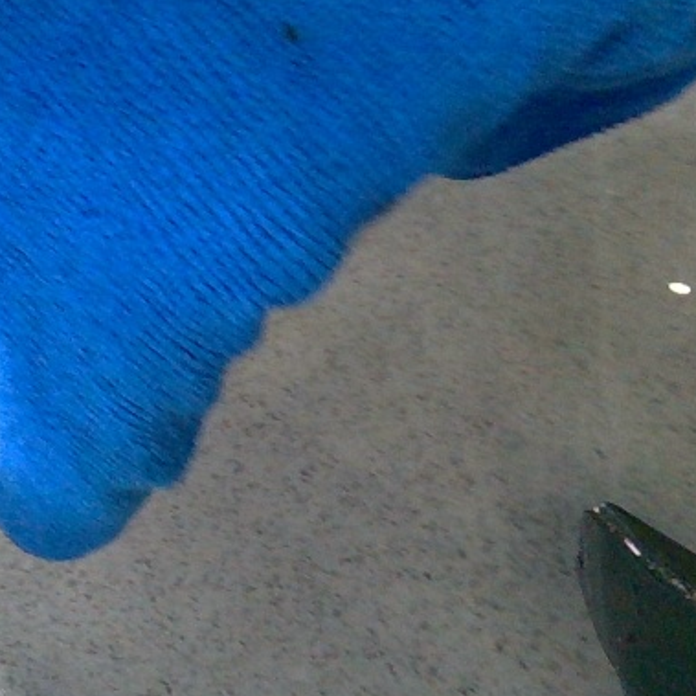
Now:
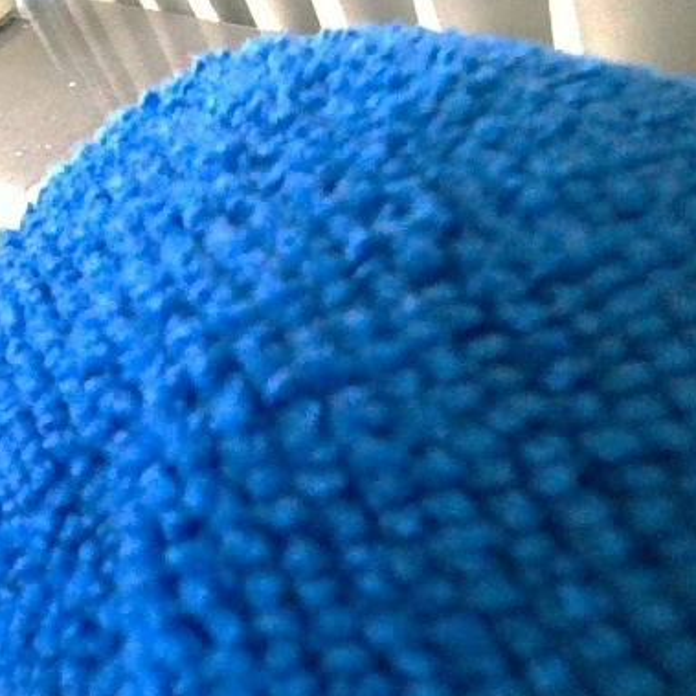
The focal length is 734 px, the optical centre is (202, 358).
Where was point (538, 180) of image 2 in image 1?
out of view
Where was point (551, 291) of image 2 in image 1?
out of view
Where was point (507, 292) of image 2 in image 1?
out of view
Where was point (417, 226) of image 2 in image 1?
out of view
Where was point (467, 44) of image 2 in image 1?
out of view
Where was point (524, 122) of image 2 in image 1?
out of view
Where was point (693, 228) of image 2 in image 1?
out of view
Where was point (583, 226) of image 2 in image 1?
out of view
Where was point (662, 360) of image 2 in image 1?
out of view
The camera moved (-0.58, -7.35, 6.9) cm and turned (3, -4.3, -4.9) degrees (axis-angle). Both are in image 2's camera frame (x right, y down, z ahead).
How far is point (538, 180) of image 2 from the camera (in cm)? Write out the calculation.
Same point in image 1: out of view, so can't triangulate
Depth by eye ~ 7.0 cm
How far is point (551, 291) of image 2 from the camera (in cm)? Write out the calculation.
Same point in image 1: out of view, so can't triangulate
Depth by eye ~ 6.5 cm
